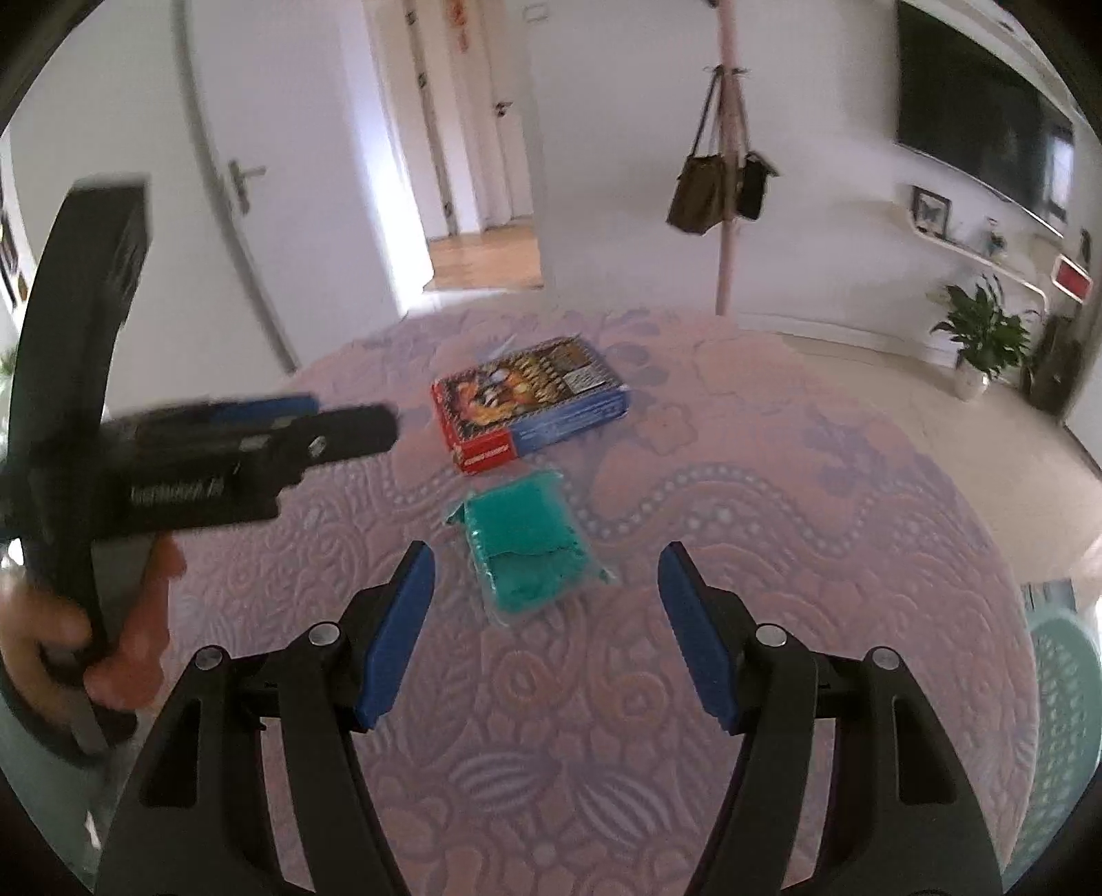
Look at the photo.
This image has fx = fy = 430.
Report x, y, z in meters for the teal packet, relative to the camera, with axes x right, y down, z forward. -> (-0.007, 0.037, 0.144)
